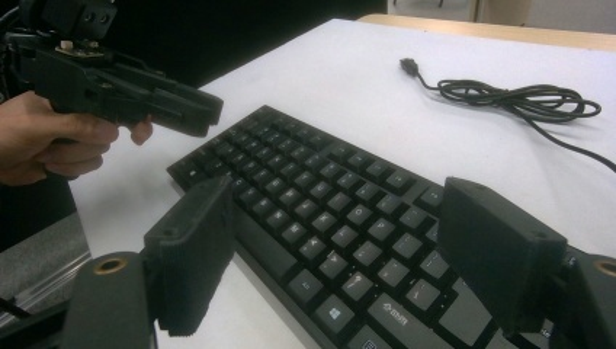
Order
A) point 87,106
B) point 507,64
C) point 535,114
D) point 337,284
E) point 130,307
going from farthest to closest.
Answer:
1. point 507,64
2. point 535,114
3. point 87,106
4. point 337,284
5. point 130,307

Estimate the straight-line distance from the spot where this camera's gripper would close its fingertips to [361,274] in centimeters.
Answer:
8.6

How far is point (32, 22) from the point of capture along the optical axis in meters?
0.206

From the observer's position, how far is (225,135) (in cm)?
32.4

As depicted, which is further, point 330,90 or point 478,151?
point 330,90

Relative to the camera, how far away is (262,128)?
31.7cm

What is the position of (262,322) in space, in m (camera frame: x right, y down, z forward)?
(-0.028, 0.091, 0.194)

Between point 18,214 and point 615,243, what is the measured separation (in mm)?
1482

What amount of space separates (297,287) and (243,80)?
0.354 metres

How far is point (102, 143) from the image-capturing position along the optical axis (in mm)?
252

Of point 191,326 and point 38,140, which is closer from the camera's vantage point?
point 191,326

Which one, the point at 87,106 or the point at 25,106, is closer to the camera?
the point at 87,106

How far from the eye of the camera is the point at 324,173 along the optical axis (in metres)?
0.244

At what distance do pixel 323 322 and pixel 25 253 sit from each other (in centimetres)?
154.9

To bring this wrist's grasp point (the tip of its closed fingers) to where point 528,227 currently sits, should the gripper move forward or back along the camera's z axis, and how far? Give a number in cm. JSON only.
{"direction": "back", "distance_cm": 4.3}

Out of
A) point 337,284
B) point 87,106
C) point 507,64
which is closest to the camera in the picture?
point 337,284

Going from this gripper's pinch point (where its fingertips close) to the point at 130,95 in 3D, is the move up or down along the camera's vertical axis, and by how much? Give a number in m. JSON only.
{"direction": "up", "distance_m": 0.059}

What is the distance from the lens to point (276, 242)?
211 millimetres

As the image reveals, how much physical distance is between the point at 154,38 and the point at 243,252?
44.1 cm

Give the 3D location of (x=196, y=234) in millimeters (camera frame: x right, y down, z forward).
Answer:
(-25, 13, 70)

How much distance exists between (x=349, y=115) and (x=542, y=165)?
0.177 m

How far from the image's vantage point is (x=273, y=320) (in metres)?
0.193

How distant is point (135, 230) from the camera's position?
0.913ft

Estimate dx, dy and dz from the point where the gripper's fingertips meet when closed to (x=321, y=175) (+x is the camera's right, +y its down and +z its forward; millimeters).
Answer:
(2, -6, 133)

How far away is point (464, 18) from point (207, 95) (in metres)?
2.204

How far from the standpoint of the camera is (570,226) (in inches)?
7.68

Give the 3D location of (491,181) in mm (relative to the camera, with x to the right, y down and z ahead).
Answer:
(138, 5, 235)
